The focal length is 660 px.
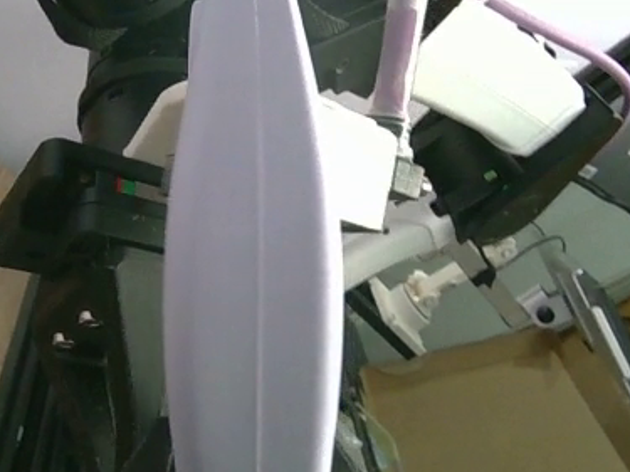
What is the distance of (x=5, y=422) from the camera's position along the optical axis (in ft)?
1.55

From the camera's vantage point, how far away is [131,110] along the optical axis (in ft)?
0.69

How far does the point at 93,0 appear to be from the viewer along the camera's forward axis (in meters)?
0.20

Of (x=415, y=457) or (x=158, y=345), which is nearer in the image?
(x=158, y=345)

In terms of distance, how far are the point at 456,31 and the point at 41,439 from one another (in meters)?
0.41

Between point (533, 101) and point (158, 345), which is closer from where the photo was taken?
point (158, 345)

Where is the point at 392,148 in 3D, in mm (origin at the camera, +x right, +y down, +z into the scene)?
(17, -20, 154)

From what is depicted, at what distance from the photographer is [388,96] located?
15.8 cm

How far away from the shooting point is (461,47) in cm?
32.6

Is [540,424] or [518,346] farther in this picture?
[518,346]

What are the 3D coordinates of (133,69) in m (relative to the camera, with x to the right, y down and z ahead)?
(-0.062, -0.057, 0.217)

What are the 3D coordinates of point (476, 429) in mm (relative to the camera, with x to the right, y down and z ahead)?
(787, 954, 3399)

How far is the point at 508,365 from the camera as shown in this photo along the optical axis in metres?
3.64

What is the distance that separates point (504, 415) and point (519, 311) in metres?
2.66

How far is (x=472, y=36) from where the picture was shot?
12.82 inches

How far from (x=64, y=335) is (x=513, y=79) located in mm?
279

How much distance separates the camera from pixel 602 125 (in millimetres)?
417

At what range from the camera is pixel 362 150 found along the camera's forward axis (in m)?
0.15

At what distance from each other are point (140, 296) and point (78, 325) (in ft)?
0.11

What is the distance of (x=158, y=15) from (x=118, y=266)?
0.09 meters

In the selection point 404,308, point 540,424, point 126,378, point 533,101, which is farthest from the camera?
point 540,424

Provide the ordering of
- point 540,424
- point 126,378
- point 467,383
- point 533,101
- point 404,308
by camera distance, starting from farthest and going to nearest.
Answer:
point 467,383
point 540,424
point 404,308
point 533,101
point 126,378

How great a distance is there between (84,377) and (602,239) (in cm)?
328.0
